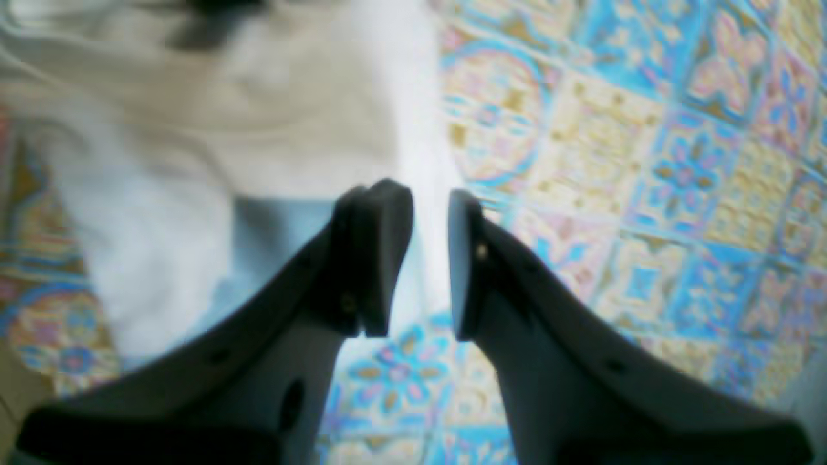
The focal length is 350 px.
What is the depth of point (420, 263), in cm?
22.6
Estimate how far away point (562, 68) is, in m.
0.221
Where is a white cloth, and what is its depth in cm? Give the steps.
Position in the image: (291, 115)
Edge pixels: (58, 187), (443, 130)
Size in pixels = √((443 - 58)² + (187 - 130)²) = 389 px
True size ≈ 19.5 cm
Distance = focal length × true size / size in pixels = 350 × 19.5 / 389 = 17.5 cm
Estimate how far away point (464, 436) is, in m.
0.269
